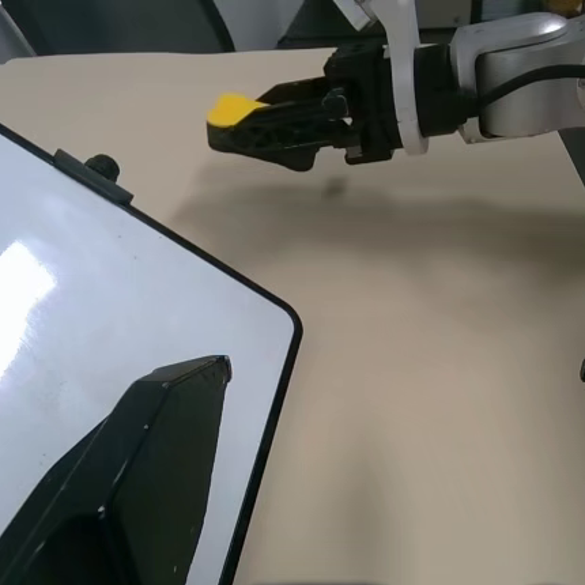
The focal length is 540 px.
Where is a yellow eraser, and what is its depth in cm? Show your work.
Pixel: (233, 108)
Endpoints: (208, 122), (247, 98)
Apparent span = sqrt((247 - 208)^2 + (122 - 98)^2) = 46 px
Physical span ≈ 2.6 cm
Distance = focal length * physical span / apparent span = 540 * 2.6 / 46 = 30.5 cm
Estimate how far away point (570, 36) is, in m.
0.243
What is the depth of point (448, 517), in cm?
20.0
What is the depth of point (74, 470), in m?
0.063
